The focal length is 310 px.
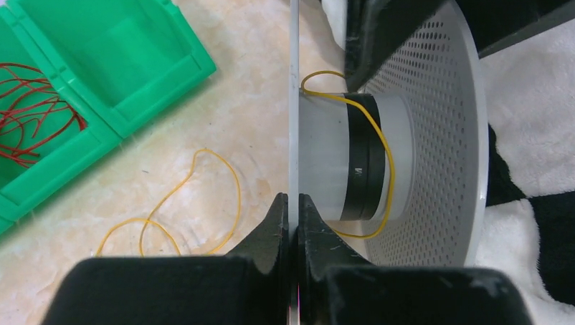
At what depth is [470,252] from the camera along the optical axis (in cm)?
10.7

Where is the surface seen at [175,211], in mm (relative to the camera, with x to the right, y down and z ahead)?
(-110, 48, 307)

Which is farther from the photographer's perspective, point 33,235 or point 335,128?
point 33,235

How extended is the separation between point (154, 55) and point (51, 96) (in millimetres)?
128

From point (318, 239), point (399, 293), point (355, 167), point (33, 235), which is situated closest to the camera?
point (399, 293)

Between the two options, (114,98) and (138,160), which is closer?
(138,160)

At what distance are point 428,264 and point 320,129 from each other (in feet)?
0.270

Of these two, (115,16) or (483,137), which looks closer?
(483,137)

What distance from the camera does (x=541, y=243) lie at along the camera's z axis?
0.218 m

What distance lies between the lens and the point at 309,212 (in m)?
0.119

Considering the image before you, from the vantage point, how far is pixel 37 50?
29.1cm

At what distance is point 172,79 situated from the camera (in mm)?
317

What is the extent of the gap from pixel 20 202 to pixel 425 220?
34.1 cm

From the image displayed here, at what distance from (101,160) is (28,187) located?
0.217 feet

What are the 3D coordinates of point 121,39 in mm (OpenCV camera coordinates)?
(-208, -155, 392)

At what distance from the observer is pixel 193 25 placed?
1.291 ft

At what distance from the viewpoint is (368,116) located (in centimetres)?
16.4

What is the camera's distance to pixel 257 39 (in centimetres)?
37.6

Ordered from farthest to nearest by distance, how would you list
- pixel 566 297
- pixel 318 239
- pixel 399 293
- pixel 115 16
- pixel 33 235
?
pixel 115 16
pixel 33 235
pixel 566 297
pixel 318 239
pixel 399 293

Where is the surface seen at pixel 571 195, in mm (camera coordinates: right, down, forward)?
(181, 21, 191)

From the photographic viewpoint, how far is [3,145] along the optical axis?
330mm

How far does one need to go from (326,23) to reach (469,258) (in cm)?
33.5

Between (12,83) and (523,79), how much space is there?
0.497m
